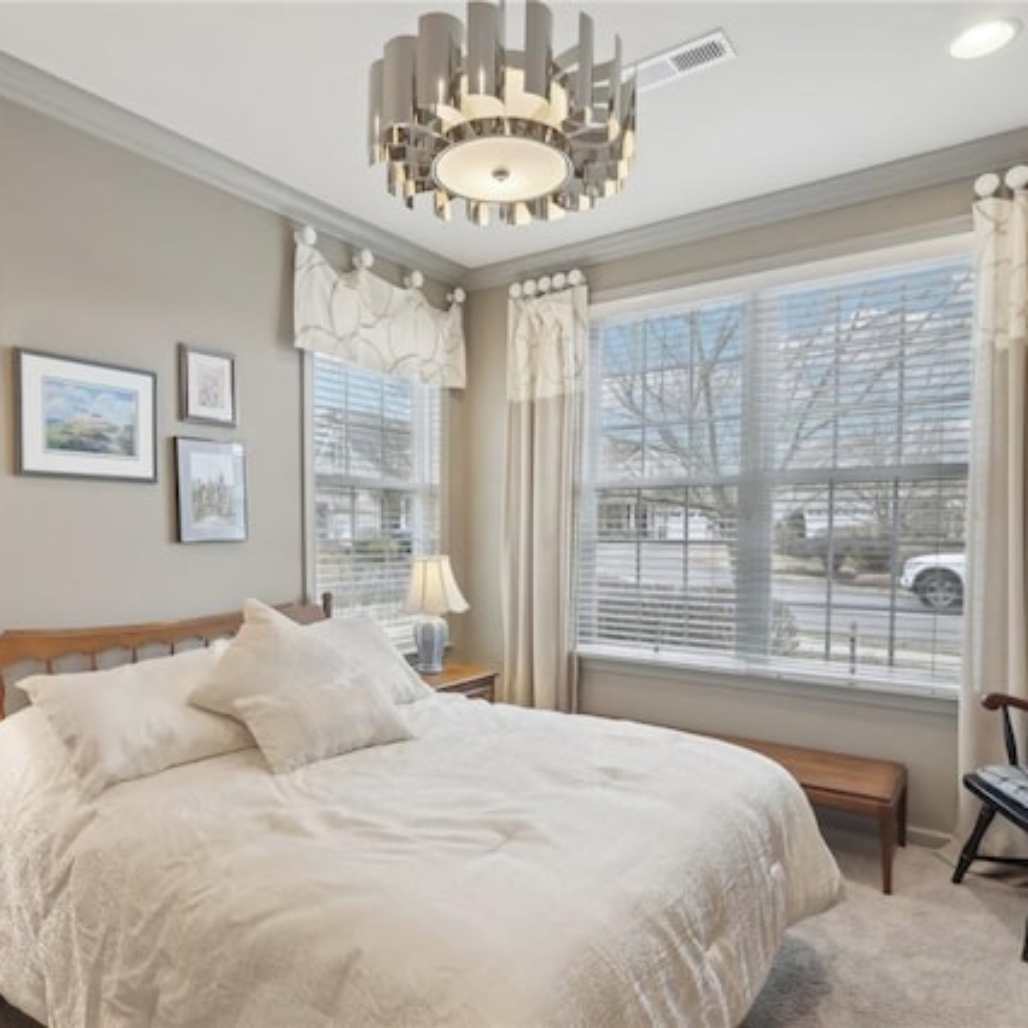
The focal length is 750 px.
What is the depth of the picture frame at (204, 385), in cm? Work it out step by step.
Opposite edges: (207, 349), (207, 424)
Real span ≈ 31.2 cm
Apparent span = 424 − 349 = 75 px
Distance from the camera = focal length × real span ÷ apparent span = 750 × 31.2 ÷ 75 = 312.0 cm
